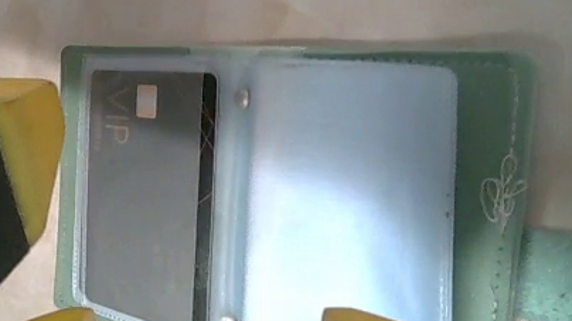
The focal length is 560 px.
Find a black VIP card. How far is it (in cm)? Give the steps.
Position in the image: (153, 119)
Edges: (144, 319), (154, 72)
Span in pixels = √((154 - 144)² + (319 - 72)²) = 247 px
True span ≈ 8.9 cm
Distance from the camera = focal length × true span / span in pixels = 560 × 8.9 / 247 = 20.2 cm
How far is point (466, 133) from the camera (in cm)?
13.7
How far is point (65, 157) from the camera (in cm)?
23.0
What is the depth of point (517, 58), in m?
0.13
